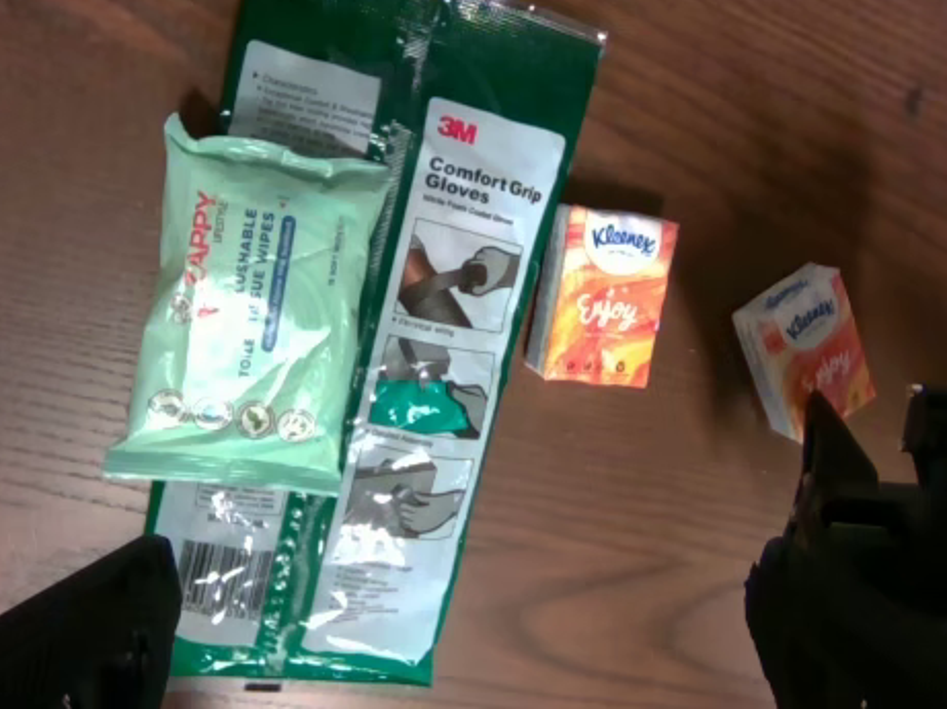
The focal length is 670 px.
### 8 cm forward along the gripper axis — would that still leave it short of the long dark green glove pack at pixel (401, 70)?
Yes.

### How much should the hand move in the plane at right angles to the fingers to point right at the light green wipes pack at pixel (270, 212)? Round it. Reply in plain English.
Along its own axes, the gripper should go toward the light green wipes pack at pixel (270, 212) by 6 cm left and 1 cm up.

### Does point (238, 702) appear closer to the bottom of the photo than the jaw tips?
Yes.

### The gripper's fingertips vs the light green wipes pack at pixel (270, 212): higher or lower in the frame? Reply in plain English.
The gripper's fingertips are lower in the frame.

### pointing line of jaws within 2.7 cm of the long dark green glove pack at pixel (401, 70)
No.

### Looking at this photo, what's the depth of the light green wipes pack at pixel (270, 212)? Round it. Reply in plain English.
The camera's distance to the light green wipes pack at pixel (270, 212) comes out to 23 cm.

